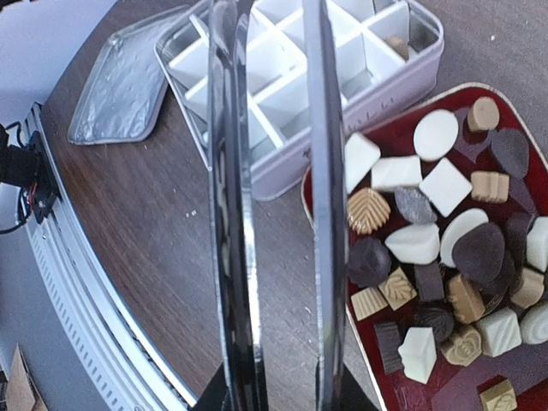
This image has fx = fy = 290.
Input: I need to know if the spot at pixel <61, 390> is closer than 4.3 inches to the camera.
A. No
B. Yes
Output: A
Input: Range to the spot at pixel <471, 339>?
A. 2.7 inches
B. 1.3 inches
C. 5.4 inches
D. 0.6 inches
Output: C
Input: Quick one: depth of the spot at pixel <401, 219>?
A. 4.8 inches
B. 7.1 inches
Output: B
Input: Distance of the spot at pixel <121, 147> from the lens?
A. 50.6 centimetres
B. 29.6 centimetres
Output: B
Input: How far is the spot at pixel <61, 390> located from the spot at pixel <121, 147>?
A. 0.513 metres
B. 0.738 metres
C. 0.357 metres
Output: C
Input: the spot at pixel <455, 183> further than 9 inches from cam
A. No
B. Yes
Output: A
